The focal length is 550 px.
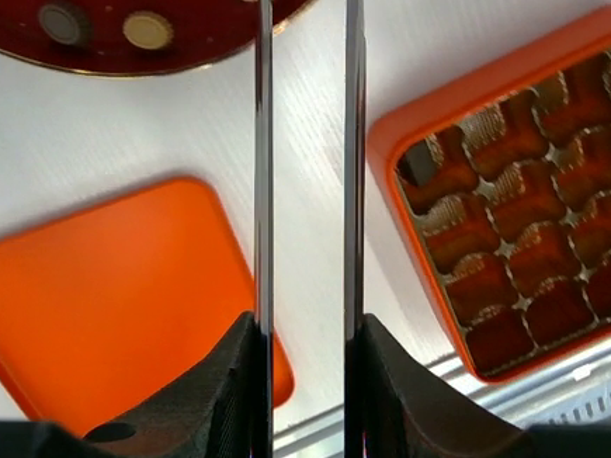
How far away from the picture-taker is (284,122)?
33.6cm

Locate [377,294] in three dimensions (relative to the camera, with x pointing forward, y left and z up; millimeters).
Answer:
(387, -51, -46)

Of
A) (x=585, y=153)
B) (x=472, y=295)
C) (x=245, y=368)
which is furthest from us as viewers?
(x=472, y=295)

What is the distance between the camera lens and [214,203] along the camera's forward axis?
348mm

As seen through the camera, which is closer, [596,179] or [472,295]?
[596,179]

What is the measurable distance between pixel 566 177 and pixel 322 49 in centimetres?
16.2

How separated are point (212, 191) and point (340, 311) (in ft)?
0.406

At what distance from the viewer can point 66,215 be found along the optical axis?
0.343m

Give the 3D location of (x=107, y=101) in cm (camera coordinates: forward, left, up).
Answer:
(32.1, 11.3, 7.2)

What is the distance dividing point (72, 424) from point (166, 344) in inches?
3.93

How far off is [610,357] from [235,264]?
1.016 ft

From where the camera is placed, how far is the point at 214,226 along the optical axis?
355mm

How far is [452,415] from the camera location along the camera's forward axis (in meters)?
0.079

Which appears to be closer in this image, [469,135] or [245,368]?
[245,368]

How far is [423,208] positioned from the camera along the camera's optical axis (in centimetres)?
31.9

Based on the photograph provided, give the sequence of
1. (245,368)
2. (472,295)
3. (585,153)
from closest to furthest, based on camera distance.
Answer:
1. (245,368)
2. (585,153)
3. (472,295)

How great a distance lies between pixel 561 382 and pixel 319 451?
0.205 m

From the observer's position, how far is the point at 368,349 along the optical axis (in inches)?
4.53

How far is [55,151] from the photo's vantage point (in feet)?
1.077

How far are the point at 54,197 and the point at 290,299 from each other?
16.3 centimetres

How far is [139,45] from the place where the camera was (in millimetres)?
294

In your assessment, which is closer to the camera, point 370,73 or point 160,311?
point 370,73

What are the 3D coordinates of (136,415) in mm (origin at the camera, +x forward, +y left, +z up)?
(80, 25, -27)
